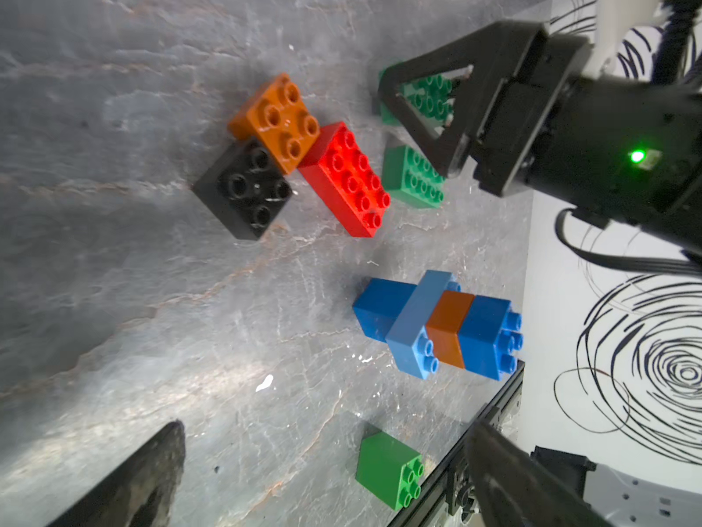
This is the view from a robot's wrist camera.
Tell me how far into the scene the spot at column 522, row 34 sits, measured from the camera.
5.4 in

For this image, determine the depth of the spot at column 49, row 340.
3.6 in

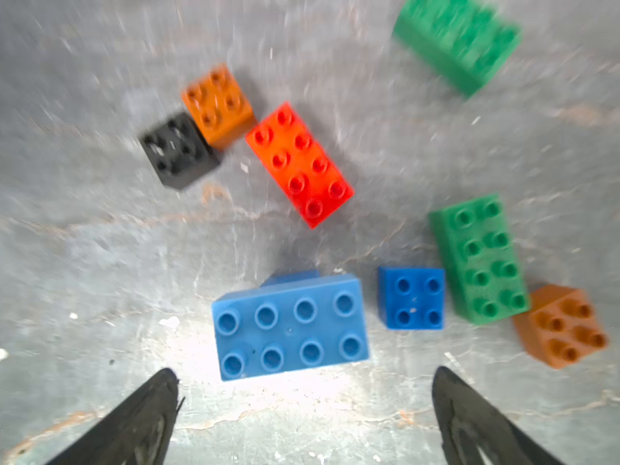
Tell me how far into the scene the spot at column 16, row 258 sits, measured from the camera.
6.7 in

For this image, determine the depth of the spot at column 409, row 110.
6.6 in

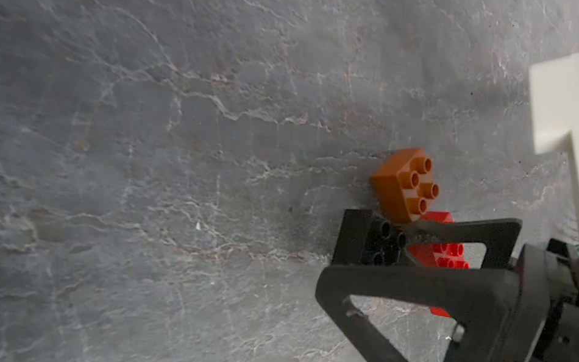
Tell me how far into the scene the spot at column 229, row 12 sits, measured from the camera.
7.1 in

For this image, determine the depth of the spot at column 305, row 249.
7.8 in

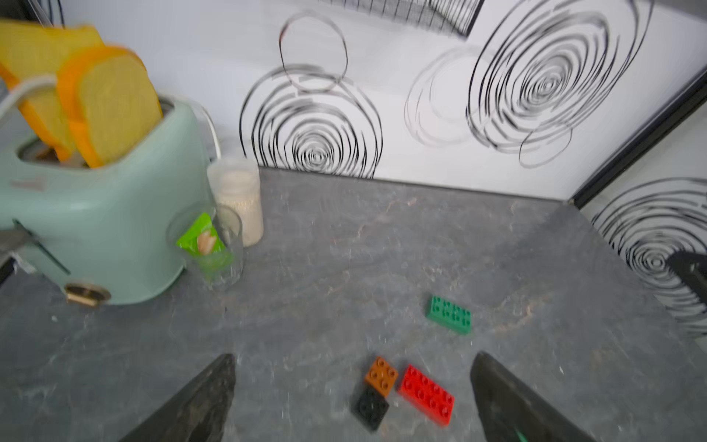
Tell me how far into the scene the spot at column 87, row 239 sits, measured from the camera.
9.0 in

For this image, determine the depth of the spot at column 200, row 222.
12.9 in

